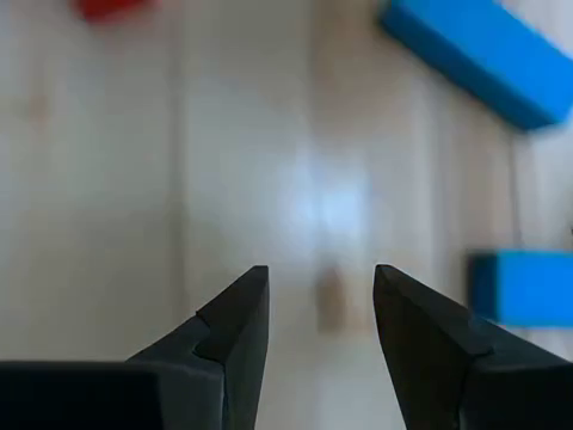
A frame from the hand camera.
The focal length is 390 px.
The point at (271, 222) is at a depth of 13.3 centimetres.
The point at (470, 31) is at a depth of 13.5 centimetres.
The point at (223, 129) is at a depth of 13.4 centimetres.
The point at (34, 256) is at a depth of 12.2 centimetres.
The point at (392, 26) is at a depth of 14.2 centimetres.
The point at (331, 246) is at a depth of 13.5 centimetres.
